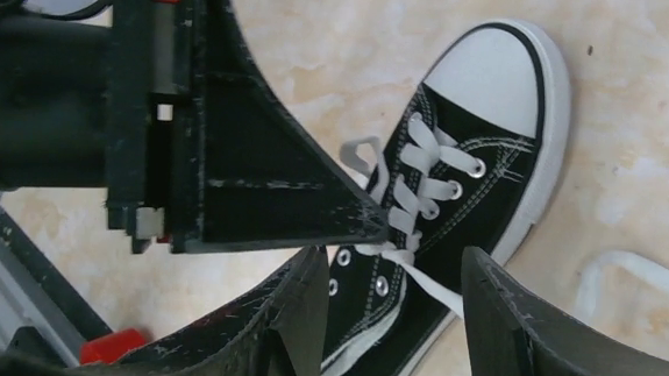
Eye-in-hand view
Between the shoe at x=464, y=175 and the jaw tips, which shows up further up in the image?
In the image, the shoe at x=464, y=175 appears further up.
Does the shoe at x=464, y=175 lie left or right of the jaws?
Should be right.
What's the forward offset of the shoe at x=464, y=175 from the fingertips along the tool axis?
8.7 centimetres more.
